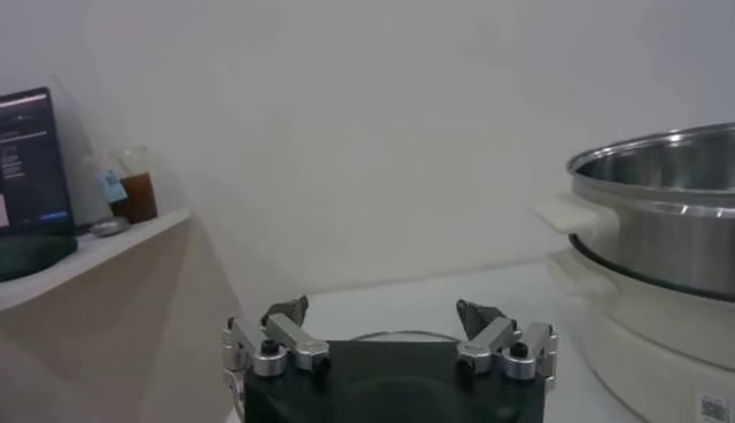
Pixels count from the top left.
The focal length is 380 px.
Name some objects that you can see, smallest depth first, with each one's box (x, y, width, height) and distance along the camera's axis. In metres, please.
white electric steamer pot: [535, 124, 200, 299], 0.270 m
small silver round object: [90, 217, 40, 21], 0.586 m
plastic cup with brown drink: [106, 146, 51, 78], 0.642 m
laptop: [0, 87, 75, 149], 0.675 m

